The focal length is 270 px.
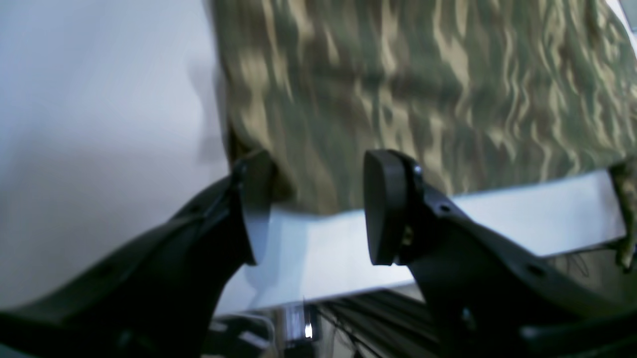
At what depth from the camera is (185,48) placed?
0.150 meters

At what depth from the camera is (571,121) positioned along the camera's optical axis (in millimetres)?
270

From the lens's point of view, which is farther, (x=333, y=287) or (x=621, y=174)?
(x=621, y=174)

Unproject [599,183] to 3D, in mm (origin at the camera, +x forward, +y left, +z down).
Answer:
(280, -291, 1)

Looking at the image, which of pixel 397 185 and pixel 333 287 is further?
pixel 333 287

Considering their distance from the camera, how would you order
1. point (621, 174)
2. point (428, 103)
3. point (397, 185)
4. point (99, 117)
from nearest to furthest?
point (397, 185) → point (99, 117) → point (428, 103) → point (621, 174)

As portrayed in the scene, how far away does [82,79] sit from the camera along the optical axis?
0.432 feet

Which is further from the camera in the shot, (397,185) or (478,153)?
(478,153)

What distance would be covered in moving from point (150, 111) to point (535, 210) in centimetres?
30.3

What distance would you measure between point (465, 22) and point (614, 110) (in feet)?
0.720

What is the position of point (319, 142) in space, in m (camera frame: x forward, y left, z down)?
(0.172, 0.003, -0.025)

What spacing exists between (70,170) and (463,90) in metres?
0.262

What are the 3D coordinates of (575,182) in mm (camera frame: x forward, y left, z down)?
(265, -250, 0)

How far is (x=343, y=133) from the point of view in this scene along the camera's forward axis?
0.179 metres

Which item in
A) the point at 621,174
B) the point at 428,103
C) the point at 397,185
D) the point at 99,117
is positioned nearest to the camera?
the point at 397,185

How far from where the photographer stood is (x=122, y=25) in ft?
0.461

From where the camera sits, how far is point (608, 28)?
312 millimetres

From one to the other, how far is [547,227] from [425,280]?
0.232 metres

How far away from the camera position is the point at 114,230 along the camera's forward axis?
0.128 meters

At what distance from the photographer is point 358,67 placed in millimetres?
185

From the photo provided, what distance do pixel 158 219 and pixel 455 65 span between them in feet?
0.788

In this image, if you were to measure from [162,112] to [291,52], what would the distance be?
0.279 ft

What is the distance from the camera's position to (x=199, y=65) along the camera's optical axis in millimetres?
152
